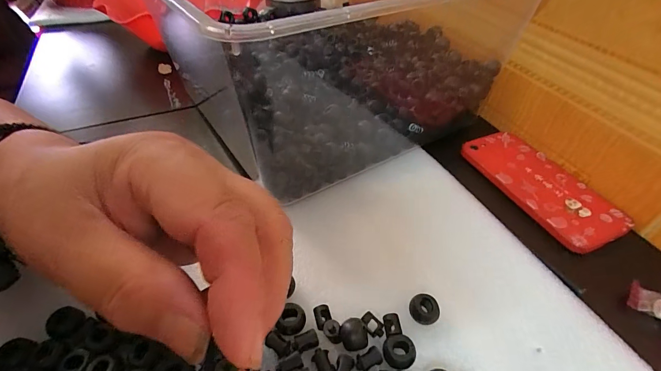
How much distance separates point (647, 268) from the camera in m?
0.26

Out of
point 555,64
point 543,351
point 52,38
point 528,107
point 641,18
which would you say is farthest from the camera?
point 52,38

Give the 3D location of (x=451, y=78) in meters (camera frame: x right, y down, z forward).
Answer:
(0.120, -0.107, 0.325)

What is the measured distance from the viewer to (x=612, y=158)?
276 mm

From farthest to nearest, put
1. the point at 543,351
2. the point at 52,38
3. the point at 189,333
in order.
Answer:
the point at 52,38 → the point at 543,351 → the point at 189,333

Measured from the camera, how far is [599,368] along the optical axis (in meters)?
0.19

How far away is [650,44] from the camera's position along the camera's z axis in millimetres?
238

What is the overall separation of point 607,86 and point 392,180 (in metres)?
0.19

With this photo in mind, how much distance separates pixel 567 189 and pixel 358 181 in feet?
0.61

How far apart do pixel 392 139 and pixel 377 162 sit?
28mm

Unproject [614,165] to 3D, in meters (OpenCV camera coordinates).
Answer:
(0.239, -0.017, 0.276)

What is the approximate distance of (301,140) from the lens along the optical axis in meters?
0.26

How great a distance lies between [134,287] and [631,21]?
35.3 cm

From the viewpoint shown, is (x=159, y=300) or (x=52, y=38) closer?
(x=159, y=300)

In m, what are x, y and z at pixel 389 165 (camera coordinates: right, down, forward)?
(0.055, -0.019, 0.306)

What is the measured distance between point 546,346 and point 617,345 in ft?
0.14

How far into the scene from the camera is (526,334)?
0.658 feet

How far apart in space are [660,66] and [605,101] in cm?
4.0

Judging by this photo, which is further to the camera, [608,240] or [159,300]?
[608,240]

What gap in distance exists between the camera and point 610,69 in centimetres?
26.5

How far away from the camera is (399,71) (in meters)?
0.37

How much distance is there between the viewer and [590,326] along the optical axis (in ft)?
0.67

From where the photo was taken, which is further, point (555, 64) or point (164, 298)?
point (555, 64)
